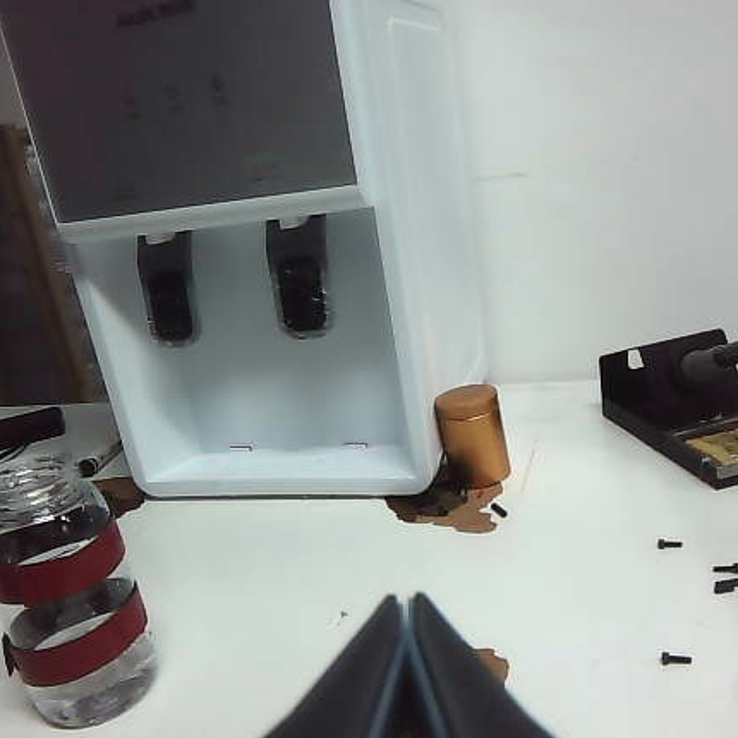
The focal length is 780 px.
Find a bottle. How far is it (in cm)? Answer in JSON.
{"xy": [50, 550], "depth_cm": 36.3}
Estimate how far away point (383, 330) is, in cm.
55.0
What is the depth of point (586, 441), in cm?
61.7
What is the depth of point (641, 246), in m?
0.700
